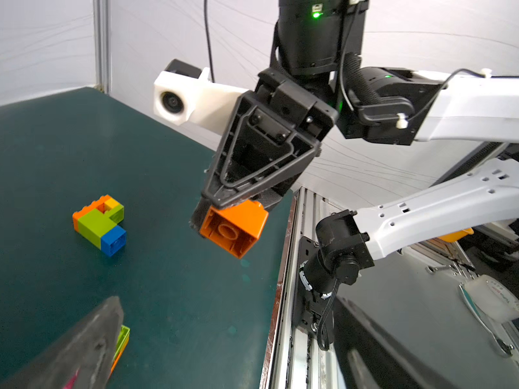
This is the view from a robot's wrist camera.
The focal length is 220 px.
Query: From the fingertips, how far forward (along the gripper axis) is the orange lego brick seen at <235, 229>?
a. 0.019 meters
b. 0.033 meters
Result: b
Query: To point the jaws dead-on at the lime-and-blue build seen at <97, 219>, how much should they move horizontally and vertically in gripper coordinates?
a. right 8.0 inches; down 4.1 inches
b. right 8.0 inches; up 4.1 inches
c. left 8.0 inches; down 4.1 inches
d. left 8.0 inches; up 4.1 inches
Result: c
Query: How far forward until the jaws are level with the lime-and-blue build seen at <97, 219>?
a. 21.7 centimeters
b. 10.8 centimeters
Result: a
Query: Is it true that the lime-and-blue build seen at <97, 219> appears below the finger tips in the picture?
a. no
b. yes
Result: a
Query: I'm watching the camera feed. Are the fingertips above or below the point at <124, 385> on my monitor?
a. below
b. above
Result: b
